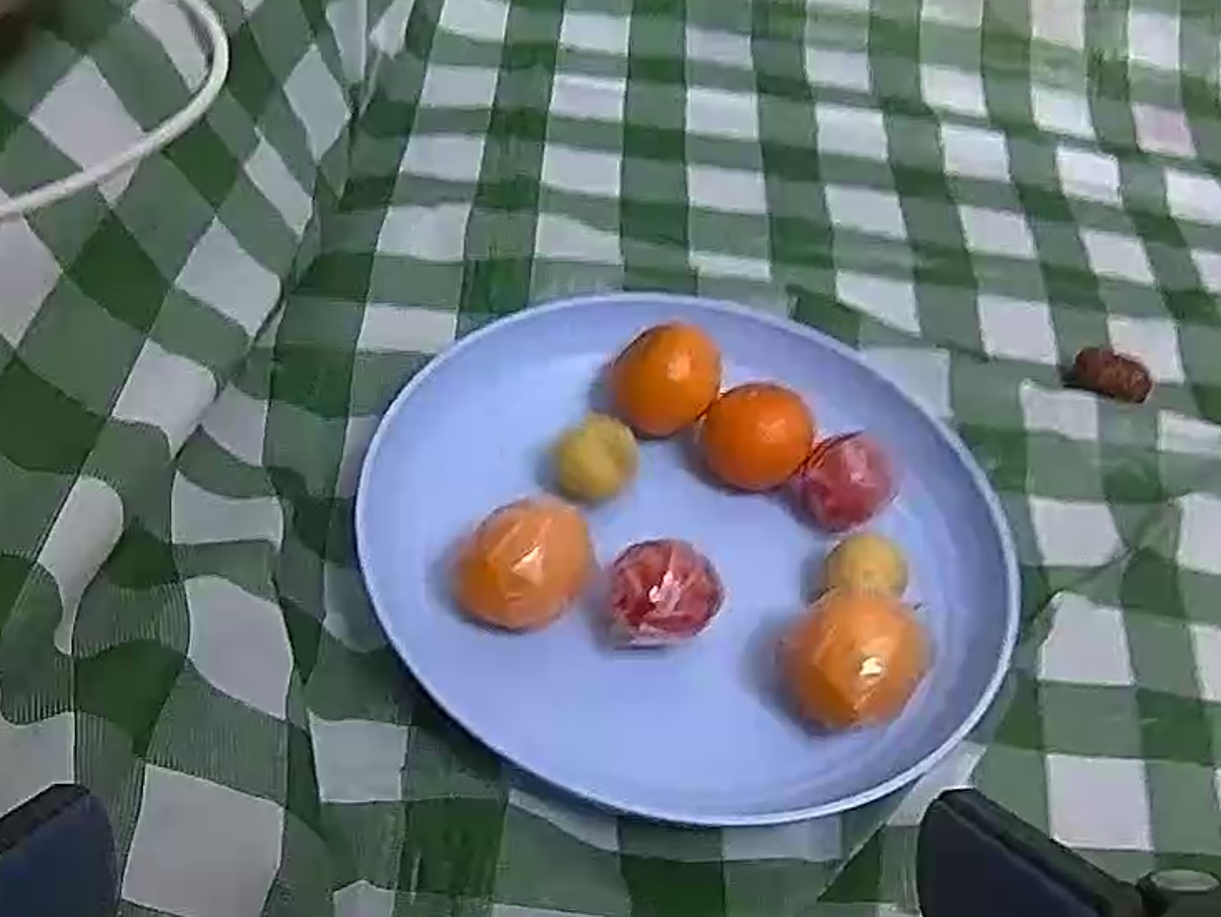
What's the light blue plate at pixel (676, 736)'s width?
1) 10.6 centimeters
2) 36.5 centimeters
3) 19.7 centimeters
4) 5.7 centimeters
3)
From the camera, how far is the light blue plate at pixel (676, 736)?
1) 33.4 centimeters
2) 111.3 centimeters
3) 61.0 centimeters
1)
